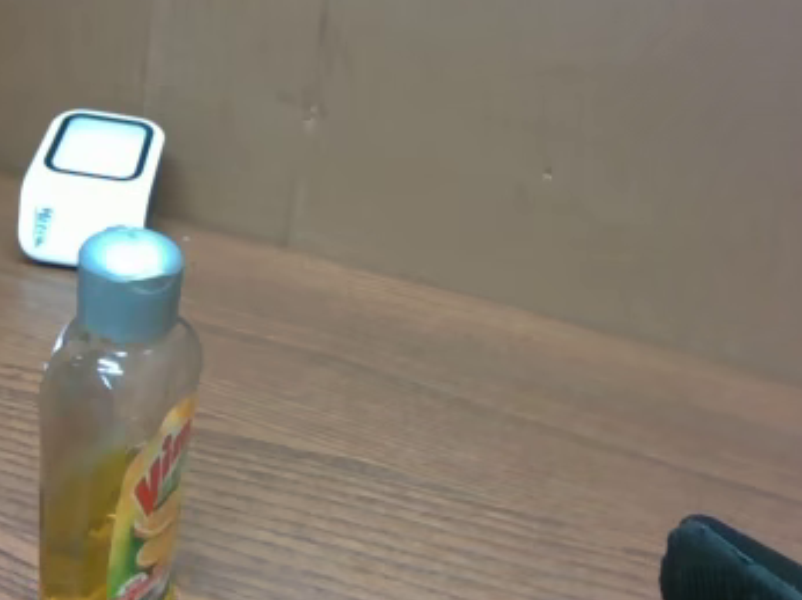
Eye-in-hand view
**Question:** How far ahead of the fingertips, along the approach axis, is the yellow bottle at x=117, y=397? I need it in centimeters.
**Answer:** 11.4 centimeters.

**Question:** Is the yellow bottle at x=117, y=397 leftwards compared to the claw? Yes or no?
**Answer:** Yes.

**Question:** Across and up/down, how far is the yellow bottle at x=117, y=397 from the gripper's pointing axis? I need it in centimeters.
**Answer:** Left 5.6 centimeters, down 5.4 centimeters.

